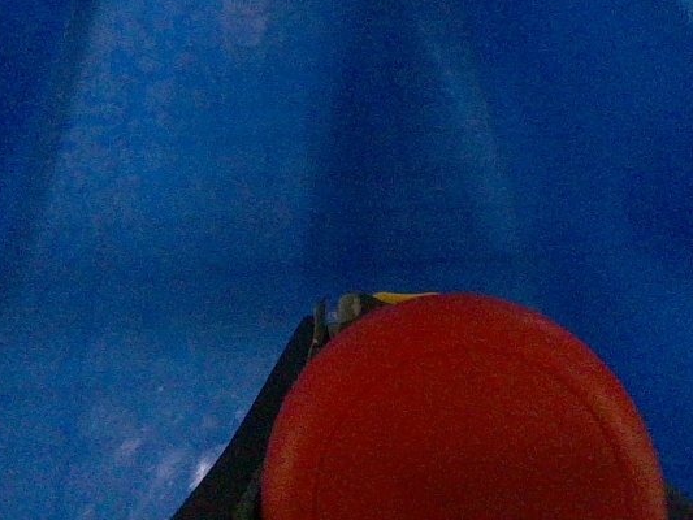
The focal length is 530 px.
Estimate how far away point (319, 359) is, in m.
0.07
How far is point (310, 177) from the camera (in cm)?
34.3
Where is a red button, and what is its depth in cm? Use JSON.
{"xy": [466, 417], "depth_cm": 6.0}
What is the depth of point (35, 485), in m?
0.25
